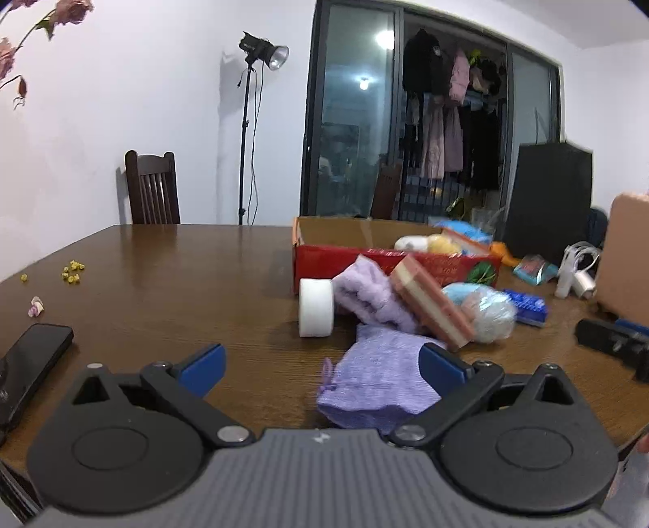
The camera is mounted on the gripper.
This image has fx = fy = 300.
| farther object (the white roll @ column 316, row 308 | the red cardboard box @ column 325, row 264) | The red cardboard box. |
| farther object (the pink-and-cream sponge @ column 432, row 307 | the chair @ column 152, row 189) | The chair. |
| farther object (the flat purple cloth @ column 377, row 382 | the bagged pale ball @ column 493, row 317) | The bagged pale ball. |
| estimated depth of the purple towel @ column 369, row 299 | 288 millimetres. |
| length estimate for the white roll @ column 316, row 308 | 57 millimetres. |
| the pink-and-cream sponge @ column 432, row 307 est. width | 34 millimetres. |
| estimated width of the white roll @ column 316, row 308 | 35 millimetres. |
